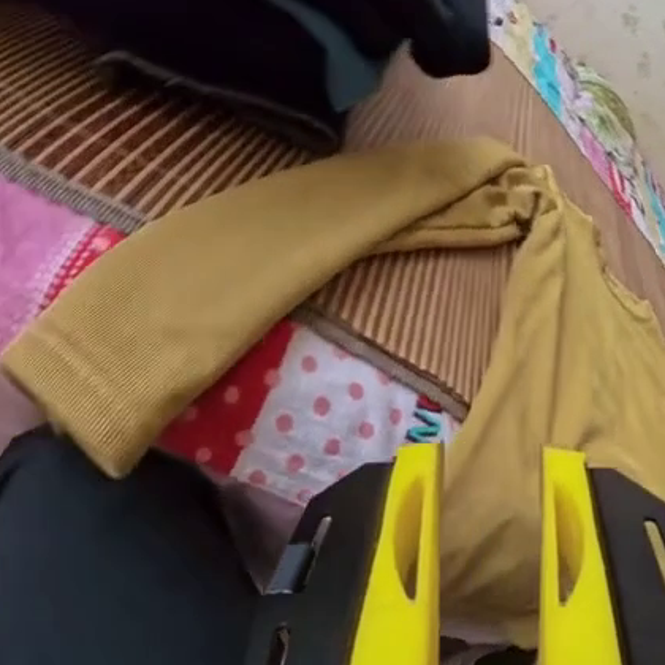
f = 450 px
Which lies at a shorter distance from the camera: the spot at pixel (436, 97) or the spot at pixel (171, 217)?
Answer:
the spot at pixel (171, 217)
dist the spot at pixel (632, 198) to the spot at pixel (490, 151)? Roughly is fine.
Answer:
89 cm
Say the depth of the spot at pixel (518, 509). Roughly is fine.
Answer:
25 cm
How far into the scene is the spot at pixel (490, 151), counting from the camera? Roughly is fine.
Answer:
45 cm
